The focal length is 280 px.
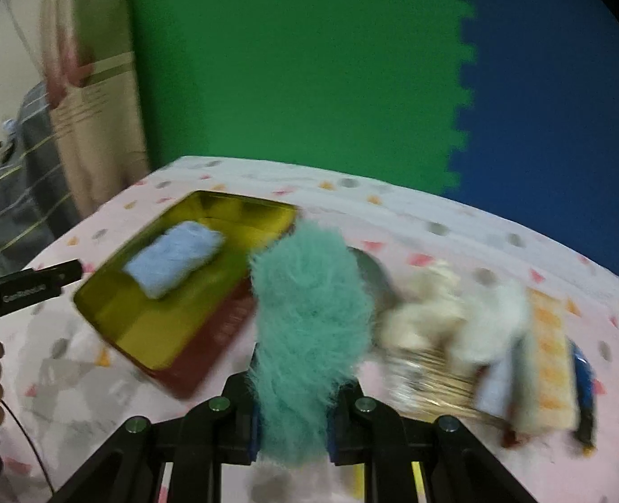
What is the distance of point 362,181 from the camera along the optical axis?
466mm

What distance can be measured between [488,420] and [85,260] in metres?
0.551

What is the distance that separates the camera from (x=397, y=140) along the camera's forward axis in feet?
1.384

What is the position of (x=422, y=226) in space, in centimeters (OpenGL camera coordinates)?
(15.9, 3.8, -36.5)

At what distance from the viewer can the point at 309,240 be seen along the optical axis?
0.107m

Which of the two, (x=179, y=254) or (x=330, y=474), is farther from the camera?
(x=179, y=254)

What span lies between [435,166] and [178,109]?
2.017ft

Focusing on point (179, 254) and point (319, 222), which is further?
point (319, 222)

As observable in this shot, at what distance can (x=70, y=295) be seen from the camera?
0.272 metres

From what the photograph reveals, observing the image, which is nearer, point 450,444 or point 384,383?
point 450,444

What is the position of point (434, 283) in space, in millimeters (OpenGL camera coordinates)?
(98, -23, -201)

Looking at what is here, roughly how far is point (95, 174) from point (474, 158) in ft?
2.528

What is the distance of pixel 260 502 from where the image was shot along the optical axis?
125mm

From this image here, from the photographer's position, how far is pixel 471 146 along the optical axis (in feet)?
1.202

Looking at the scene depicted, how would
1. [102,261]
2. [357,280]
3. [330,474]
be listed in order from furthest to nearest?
[102,261], [330,474], [357,280]

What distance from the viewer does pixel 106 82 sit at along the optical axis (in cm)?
42.1

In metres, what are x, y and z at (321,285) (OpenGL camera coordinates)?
(0.004, -0.012, -0.097)

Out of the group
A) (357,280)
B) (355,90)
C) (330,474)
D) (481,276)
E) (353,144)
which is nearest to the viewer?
(357,280)

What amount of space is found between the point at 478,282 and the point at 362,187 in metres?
0.245

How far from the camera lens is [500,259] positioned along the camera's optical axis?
31.0cm

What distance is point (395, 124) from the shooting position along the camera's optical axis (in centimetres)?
40.9

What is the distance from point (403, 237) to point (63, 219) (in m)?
0.957

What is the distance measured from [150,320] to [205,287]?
0.072 meters
